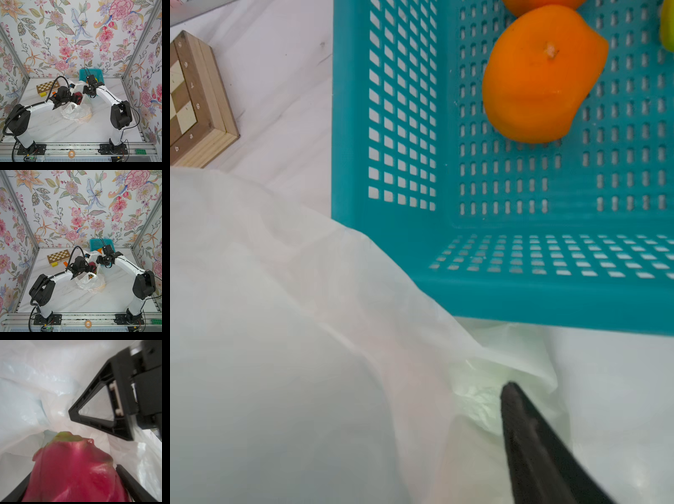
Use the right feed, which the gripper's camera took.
What's the left/right, up/down, in/out move that gets the jaws onto the teal basket at column 394, row 130? Left 1.7cm / up 6.4cm / forward 12.9cm.
How far does the hand have to reach forward to get level with the orange at column 542, row 73? 12.6cm.
Please report the up or down distance, in the wrist camera image, between the gripper's pointing line and the orange at column 542, row 73. Up 9.4cm.
Need the left-right offset of the orange at column 542, row 73 wrt the fingertips. Right 7.2cm.
